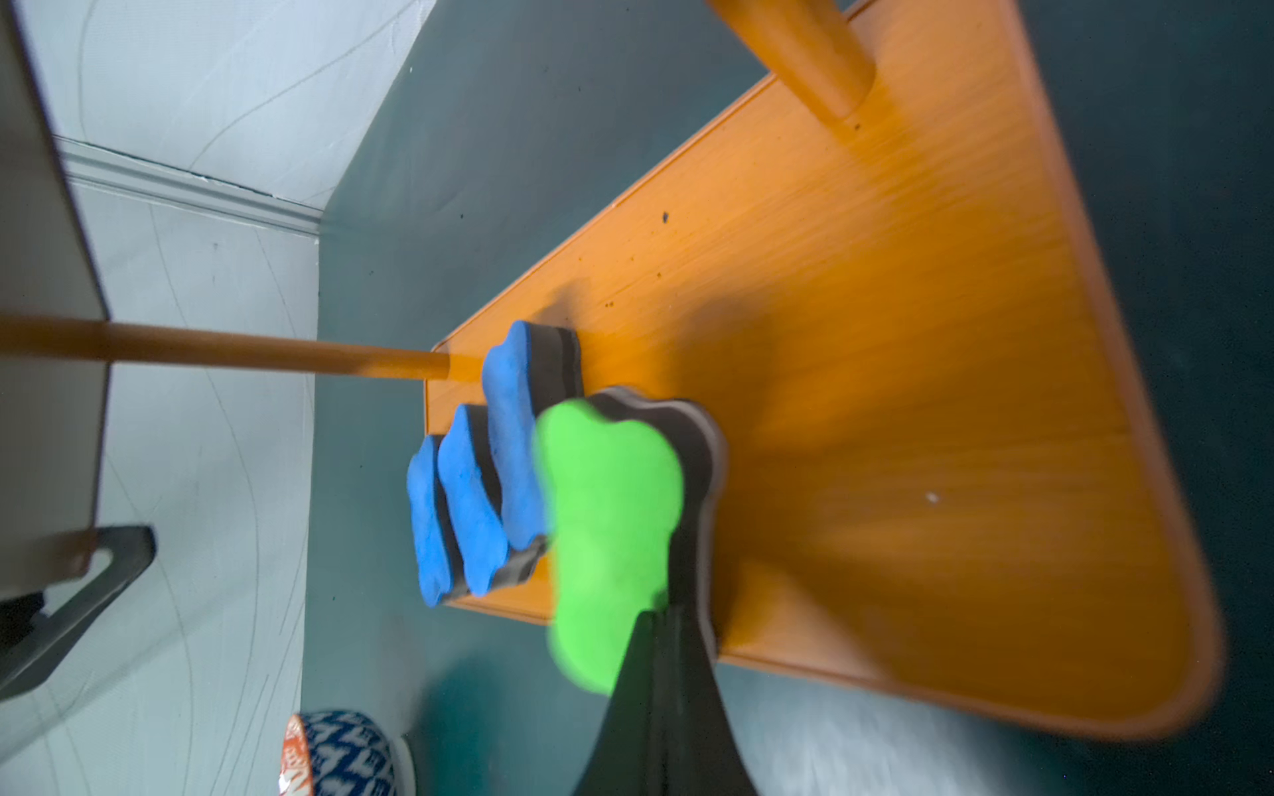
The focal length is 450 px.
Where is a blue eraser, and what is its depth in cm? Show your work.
Position in the image: (466, 468)
Edges: (456, 410), (490, 589)
Size in pixels = sqrt((490 - 456)^2 + (589 - 410)^2) = 182 px
True size ≈ 7.0 cm
Depth = focal length * true size / size in pixels = 450 * 7.0 / 182 = 17.3 cm
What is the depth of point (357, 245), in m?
0.47
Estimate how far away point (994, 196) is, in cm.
8.9
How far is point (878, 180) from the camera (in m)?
0.10
